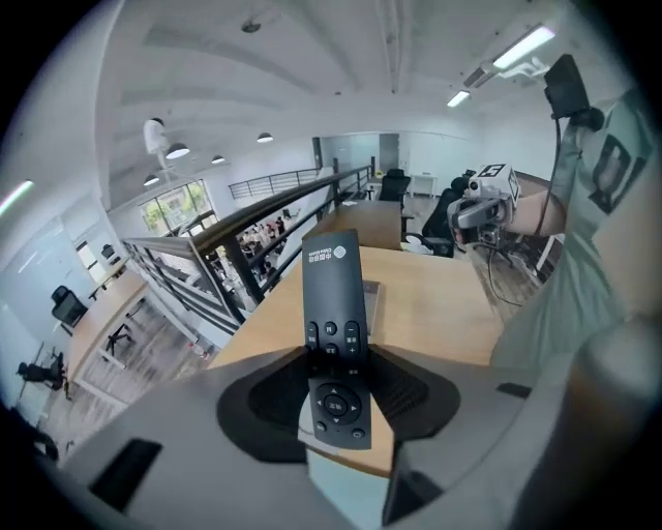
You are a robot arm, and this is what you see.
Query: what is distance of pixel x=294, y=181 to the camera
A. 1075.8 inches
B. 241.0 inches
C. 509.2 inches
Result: B
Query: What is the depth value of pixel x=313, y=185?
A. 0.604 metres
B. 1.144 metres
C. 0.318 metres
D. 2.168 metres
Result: B
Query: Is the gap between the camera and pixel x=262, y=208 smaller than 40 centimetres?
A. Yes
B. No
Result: B
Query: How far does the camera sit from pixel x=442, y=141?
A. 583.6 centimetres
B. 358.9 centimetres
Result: B
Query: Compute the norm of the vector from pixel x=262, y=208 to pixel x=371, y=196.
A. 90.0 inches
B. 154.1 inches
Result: A
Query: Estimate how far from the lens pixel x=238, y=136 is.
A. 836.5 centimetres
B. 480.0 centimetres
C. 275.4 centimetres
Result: B
